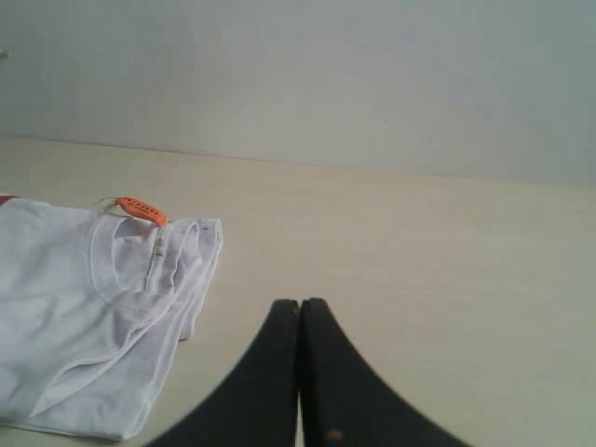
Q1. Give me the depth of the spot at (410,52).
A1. 579 mm

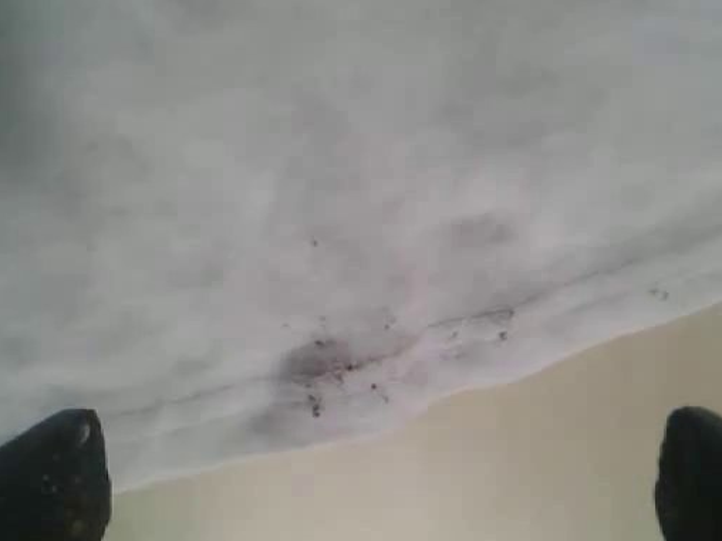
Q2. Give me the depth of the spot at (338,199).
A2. 150 mm

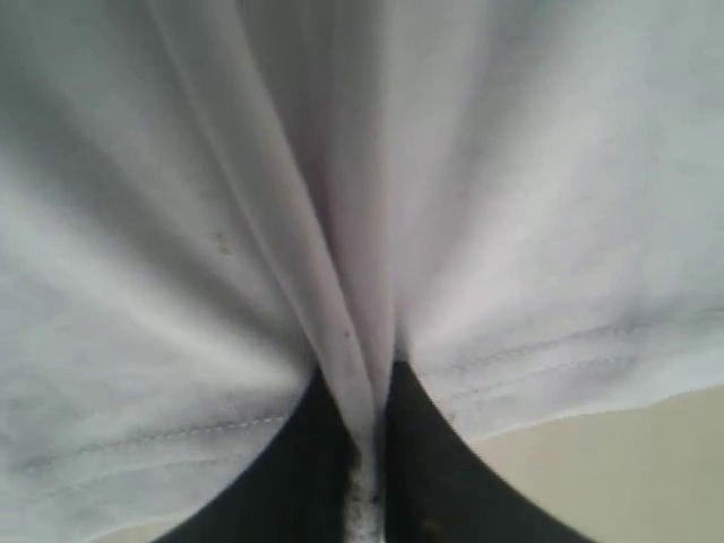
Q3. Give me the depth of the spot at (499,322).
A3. 123 mm

